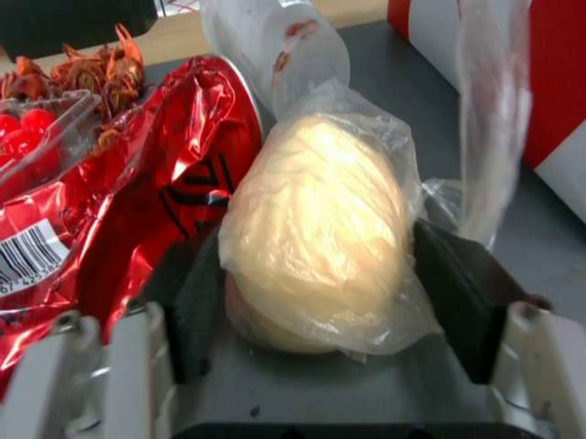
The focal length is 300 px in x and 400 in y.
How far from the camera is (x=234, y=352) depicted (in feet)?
0.44

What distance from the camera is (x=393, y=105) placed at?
0.24 m

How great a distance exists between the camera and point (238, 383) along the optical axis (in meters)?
0.13

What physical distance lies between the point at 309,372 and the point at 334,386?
12mm

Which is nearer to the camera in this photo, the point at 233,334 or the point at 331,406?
the point at 331,406

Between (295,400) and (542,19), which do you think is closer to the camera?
(295,400)

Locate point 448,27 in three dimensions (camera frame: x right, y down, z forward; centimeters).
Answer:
(11.1, -10.5, 21.1)

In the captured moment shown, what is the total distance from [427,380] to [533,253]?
7.7 centimetres

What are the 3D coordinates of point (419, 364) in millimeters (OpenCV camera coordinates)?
(51, 44, 122)

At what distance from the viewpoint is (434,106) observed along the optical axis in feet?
0.78

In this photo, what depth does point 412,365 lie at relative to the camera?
12.2 cm

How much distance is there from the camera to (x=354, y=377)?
122 millimetres

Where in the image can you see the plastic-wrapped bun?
[318,237]

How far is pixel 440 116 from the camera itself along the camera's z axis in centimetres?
22.8

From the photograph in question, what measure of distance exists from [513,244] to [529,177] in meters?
0.05

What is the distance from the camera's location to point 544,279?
0.434 ft

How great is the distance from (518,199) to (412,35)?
162mm

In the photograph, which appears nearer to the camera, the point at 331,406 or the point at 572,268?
the point at 331,406
